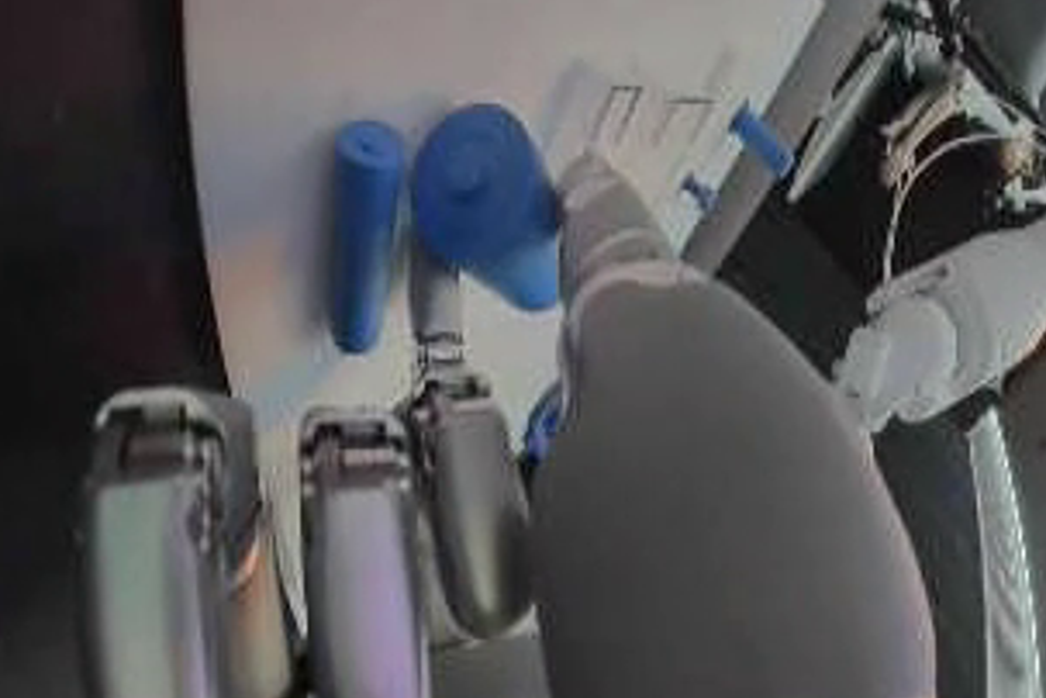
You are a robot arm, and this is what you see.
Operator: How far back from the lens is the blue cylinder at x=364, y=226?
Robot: roughly 9.0 cm
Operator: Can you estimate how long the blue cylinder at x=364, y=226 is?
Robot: roughly 4.7 cm
